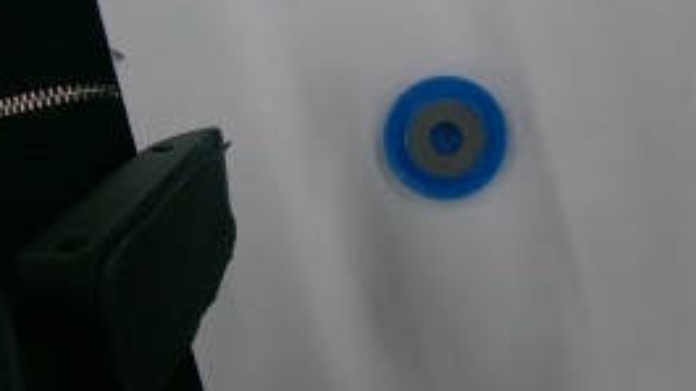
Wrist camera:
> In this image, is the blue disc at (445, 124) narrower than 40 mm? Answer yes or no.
Yes.
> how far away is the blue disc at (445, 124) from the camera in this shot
It's 13.9 cm away.
